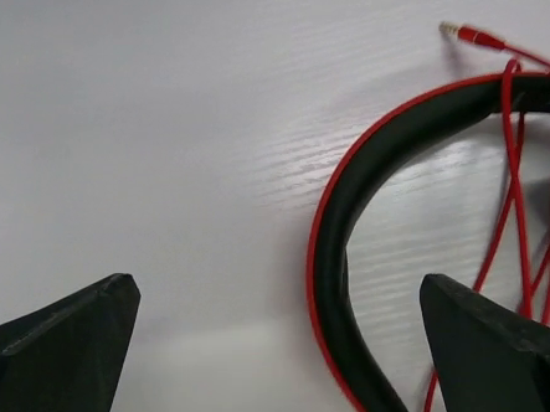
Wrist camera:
From the camera, how far is the surface at column 139, row 259 (inches)? Return JSON.
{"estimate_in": 8.9}
From the camera, how far is the surface at column 545, row 371 (inches)? Return JSON.
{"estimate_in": 2.9}
From the camera, how far is the surface at column 144, row 346 (inches)? Return JSON.
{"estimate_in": 8.7}
From the camera, how far is the surface at column 46, row 257 (inches)? Return JSON.
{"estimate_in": 8.9}
From the camera, how far is the surface at column 118, row 104 (inches)? Return JSON.
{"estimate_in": 9.3}
From the camera, how far is the surface at column 117, row 328 (inches)? Return JSON.
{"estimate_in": 5.1}
Say the depth of the surface at column 332, row 241. Give it in inches. Return JSON.
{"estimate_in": 7.5}
